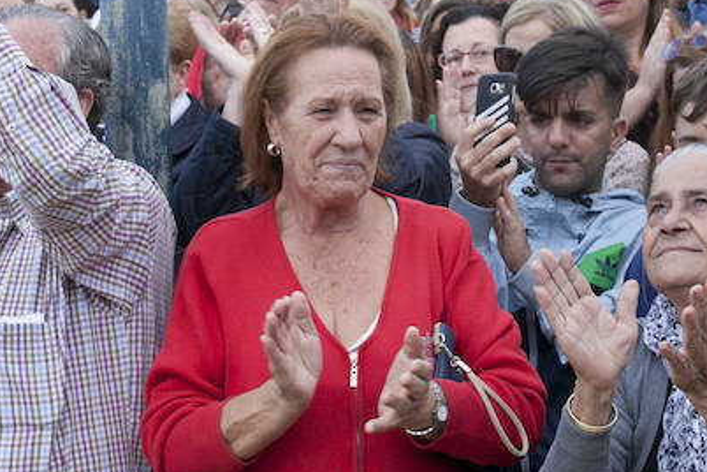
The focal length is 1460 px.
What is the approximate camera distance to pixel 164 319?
306 centimetres

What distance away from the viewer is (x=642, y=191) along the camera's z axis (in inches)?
160

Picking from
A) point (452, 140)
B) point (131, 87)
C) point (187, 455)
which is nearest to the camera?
point (187, 455)

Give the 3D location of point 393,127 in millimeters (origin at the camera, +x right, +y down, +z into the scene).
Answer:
(87, -242, 3300)

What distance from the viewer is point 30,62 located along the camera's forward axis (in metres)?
2.67

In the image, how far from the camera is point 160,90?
333 centimetres

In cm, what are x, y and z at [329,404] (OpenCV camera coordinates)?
(-5, 32, 275)

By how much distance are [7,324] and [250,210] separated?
57 cm

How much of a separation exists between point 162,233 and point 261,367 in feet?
1.22

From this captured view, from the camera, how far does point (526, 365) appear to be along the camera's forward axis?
2.88 meters

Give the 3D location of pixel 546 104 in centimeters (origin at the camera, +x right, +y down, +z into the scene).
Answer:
(49, -34, 384)

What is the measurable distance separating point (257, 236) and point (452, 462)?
59cm

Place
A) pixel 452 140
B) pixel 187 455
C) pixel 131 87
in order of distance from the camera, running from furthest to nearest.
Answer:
pixel 452 140 → pixel 131 87 → pixel 187 455

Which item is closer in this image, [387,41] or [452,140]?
[387,41]

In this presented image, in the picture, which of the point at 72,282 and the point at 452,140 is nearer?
the point at 72,282

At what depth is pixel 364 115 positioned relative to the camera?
2.91 meters

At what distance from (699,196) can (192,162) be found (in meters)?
1.11

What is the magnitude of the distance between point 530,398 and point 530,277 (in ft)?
1.96

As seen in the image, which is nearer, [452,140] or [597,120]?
[597,120]

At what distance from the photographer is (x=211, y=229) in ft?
9.76

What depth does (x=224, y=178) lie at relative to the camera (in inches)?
130

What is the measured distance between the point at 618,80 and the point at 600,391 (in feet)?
4.61

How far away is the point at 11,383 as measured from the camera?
8.94 ft
